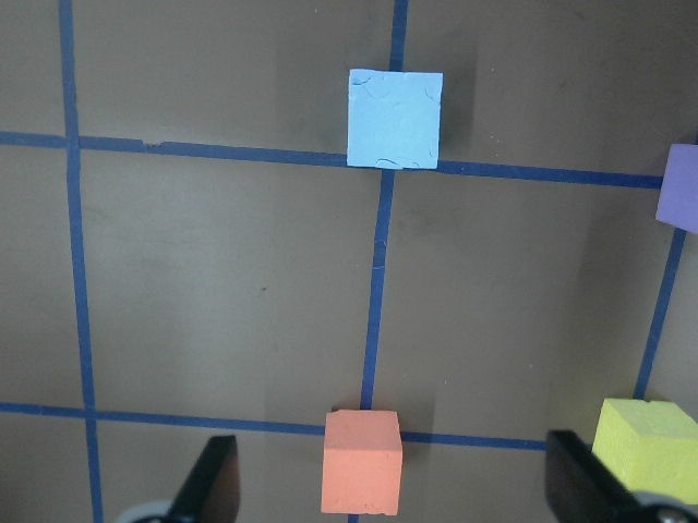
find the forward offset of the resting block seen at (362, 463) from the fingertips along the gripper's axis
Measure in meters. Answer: 0.219
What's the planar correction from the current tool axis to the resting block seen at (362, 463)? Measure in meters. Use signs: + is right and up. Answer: -0.004, -0.123
